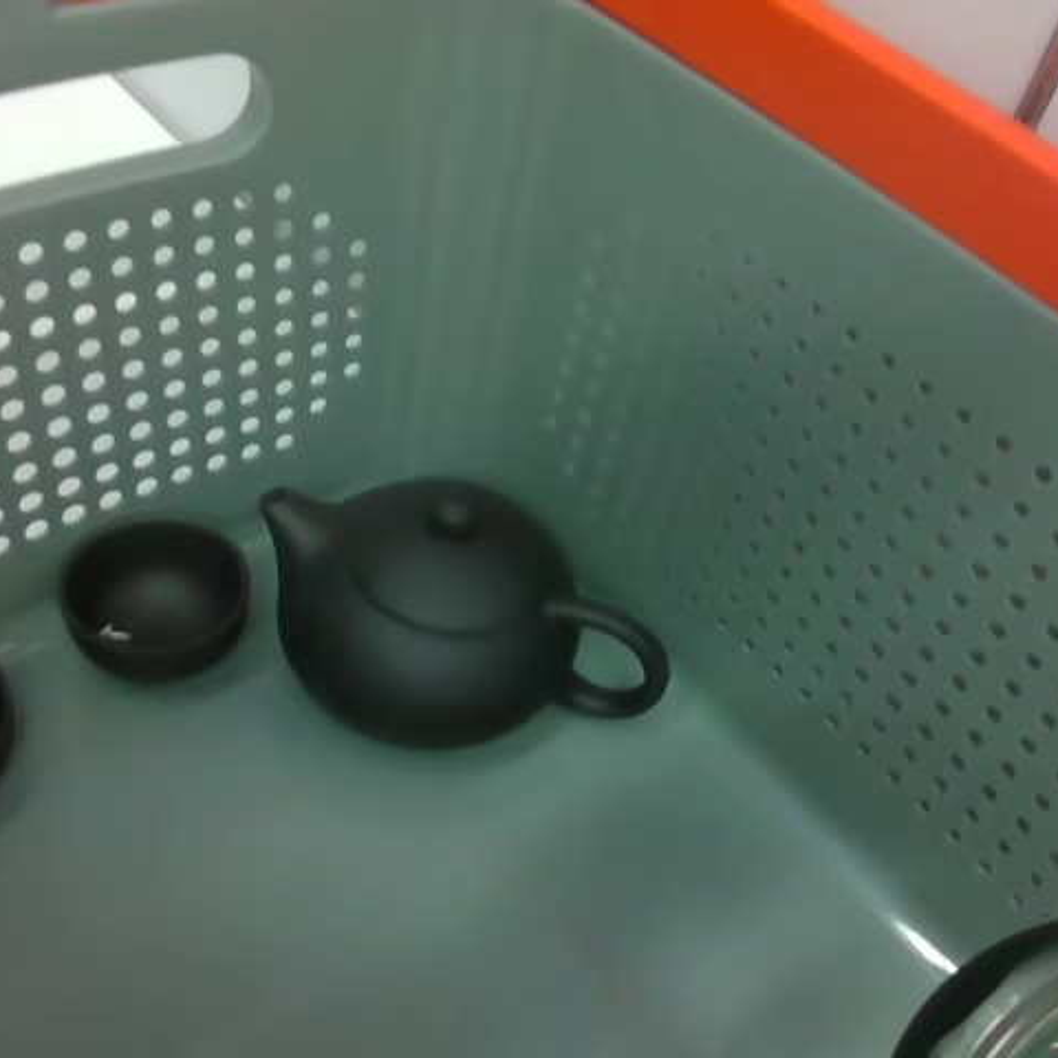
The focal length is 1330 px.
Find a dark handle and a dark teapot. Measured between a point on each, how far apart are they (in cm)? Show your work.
Dark handle: pixel (607, 704), depth ≈ 36.6 cm
Dark teapot: pixel (430, 618), depth ≈ 32.9 cm
Gap across the image ≈ 5.2 cm
Depth gap = 36.6 − 32.9 = 3.7 cm
Total distance = √(gap across the image² + depth gap²) = √(5.2² + 3.7²) = 6.4 cm
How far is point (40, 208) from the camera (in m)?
0.30
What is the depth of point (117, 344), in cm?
33.1
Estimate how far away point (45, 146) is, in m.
0.47
